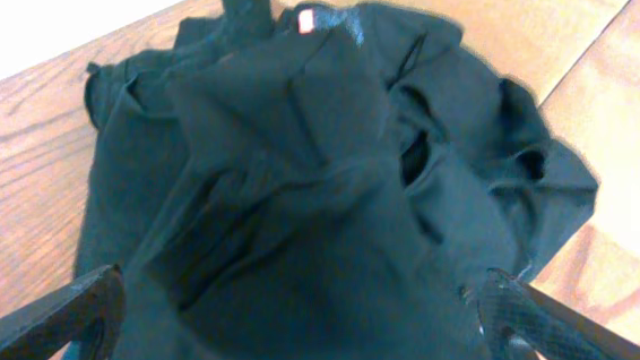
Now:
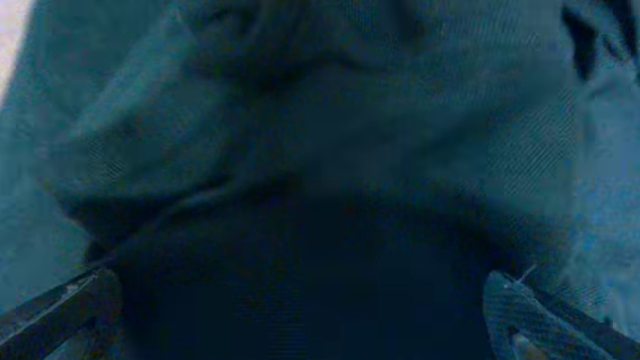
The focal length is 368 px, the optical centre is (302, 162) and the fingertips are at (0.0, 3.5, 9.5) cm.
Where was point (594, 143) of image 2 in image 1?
[442, 192]
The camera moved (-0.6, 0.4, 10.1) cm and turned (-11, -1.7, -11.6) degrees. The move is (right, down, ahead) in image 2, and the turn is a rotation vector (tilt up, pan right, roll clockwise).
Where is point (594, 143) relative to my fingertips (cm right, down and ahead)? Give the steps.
In image 1: (442, 192)
Lens distortion: small
With the camera's turn undone = (442, 192) rotated by (11, 1.7, 11.6) degrees = (452, 151)
Shift in x = 452 - 594 = -142 px
Pixels from centre = 452 - 302 = 150 px
Depth = (focal length × move right - pixels from centre × move ahead) / shift = (368 × (-0.6) - 150 × 10.1) / (-142) = (-220.8 - 1515) / (-142) = -1735.8 / (-142) = 12.2 cm
Right of the camera ≈ 9.8 cm
Down from the camera ≈ -0.7 cm
Offset = (right, down, depth) - fingertips = (9.8, -0.7, 12.2) - (0.0, 3.5, 9.5) = (9.8, -4.2, 2.7) cm
Between the fingers? no
